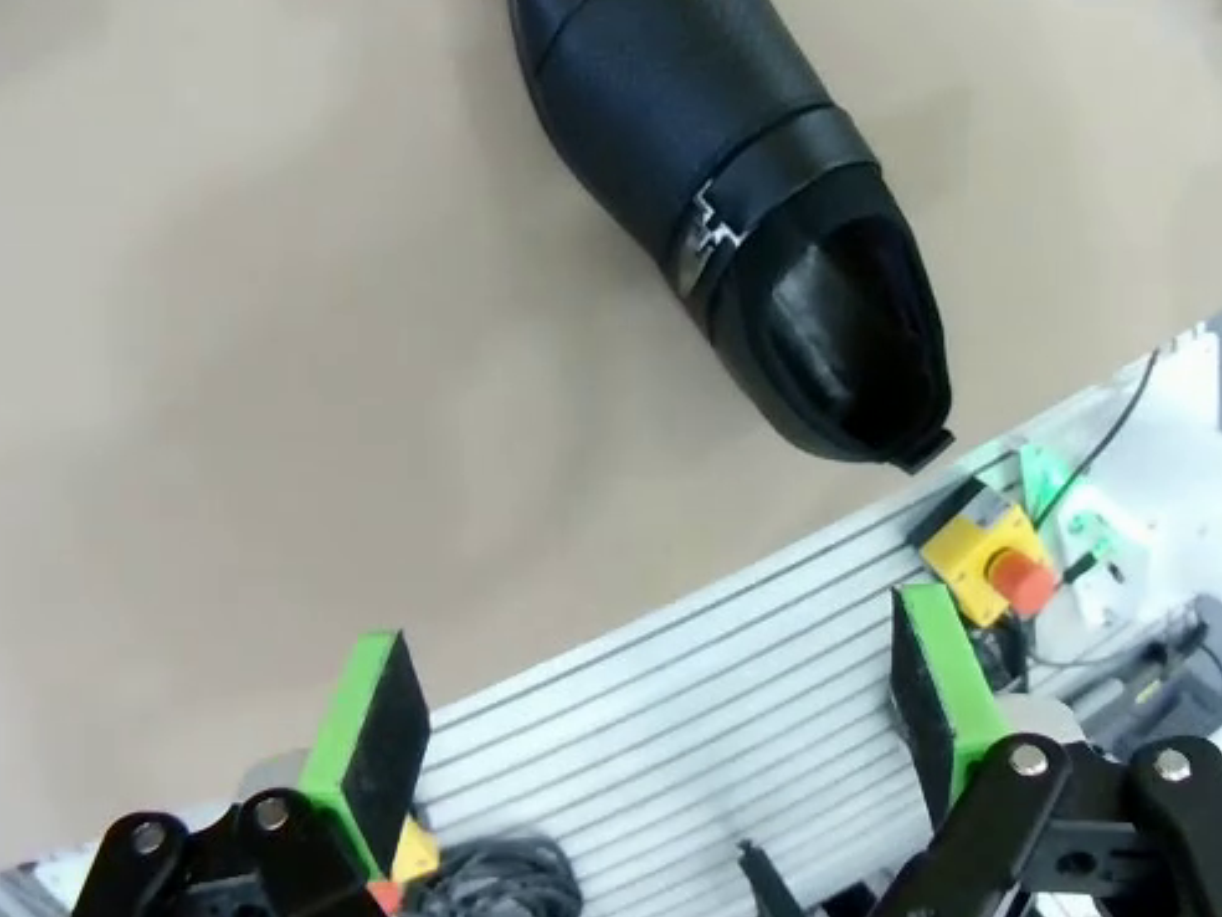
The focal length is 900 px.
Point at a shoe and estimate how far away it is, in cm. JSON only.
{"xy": [671, 85], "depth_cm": 29.3}
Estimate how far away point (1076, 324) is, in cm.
46.1
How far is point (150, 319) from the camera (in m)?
0.313
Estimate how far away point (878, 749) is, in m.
0.718
